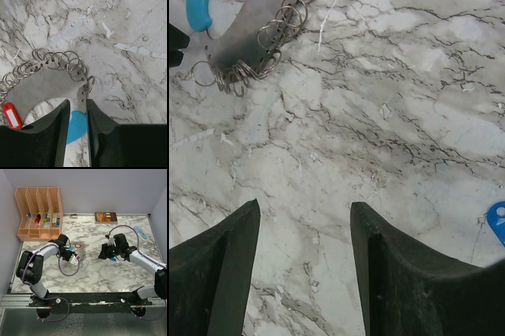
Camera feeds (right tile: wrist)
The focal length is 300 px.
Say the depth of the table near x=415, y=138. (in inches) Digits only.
8.5

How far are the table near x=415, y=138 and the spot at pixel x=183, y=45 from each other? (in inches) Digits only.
8.0

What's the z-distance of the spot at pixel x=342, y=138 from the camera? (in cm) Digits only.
23.7

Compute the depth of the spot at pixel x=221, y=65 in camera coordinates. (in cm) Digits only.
27.5

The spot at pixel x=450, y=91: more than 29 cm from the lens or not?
No

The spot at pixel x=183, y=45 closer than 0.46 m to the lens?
Yes

